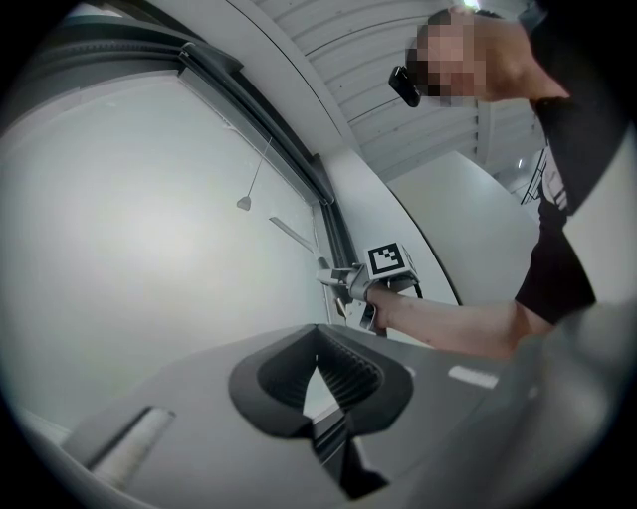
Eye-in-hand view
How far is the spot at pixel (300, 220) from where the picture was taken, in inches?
20.9 in
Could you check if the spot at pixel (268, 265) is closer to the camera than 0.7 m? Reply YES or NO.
YES
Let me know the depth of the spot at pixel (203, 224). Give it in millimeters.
200 mm
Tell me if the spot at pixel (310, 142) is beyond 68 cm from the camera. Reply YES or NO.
YES
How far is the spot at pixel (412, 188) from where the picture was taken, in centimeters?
54.3 cm
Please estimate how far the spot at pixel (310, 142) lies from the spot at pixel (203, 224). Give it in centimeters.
119.7 cm
